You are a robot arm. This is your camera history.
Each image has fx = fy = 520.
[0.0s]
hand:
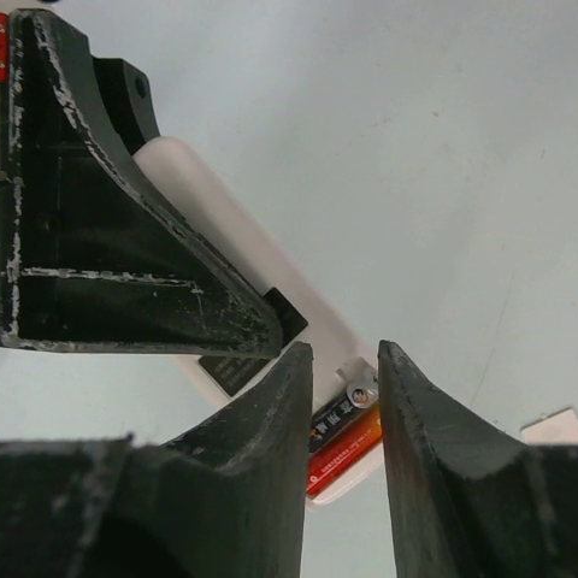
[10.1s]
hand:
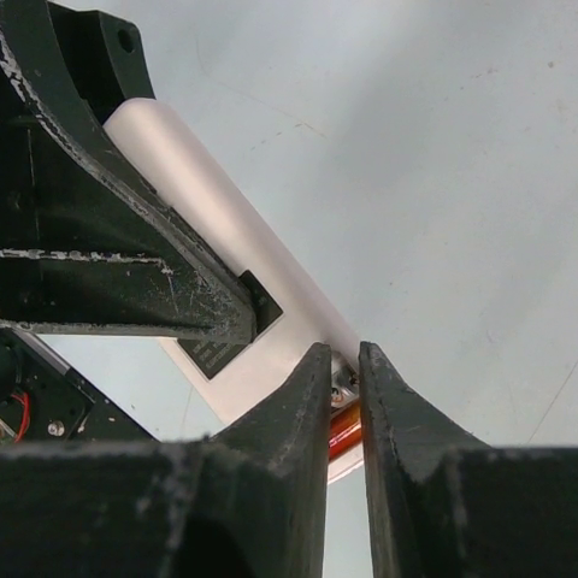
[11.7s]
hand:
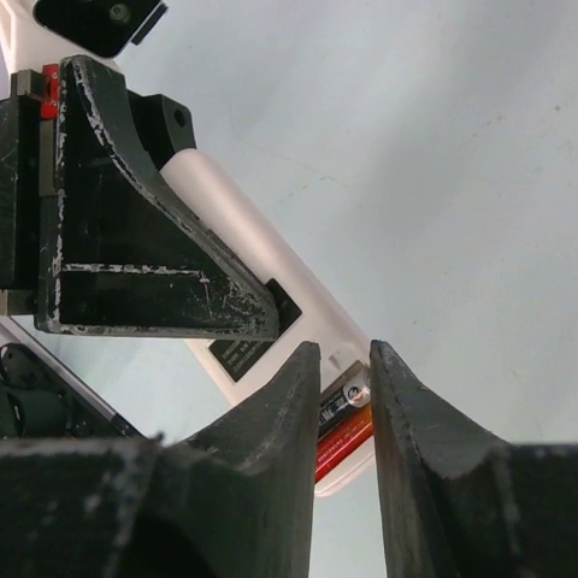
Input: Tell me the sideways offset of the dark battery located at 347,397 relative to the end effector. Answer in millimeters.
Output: 1 mm right.
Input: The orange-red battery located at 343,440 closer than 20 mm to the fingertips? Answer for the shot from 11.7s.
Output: no
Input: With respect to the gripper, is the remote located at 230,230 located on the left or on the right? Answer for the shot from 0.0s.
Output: Left!
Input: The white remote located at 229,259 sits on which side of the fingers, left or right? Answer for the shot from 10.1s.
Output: Left!
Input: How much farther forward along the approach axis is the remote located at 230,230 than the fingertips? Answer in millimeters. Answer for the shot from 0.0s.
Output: Approx. 40 mm.
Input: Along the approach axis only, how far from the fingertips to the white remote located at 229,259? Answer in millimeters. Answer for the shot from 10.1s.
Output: The white remote located at 229,259 is 23 mm ahead.
